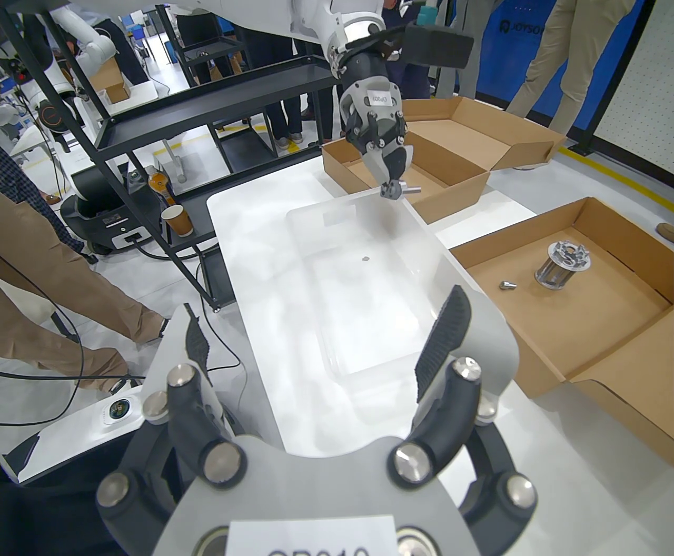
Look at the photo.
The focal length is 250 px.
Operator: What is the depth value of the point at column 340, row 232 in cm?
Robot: approx. 48.7 centimetres
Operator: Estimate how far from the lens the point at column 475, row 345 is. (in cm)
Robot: approx. 8.0 centimetres
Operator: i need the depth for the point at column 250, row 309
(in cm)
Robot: approx. 41.8 centimetres
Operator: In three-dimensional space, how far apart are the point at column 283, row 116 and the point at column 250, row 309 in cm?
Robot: approx. 208.5 centimetres
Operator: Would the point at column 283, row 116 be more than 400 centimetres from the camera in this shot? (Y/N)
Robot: N
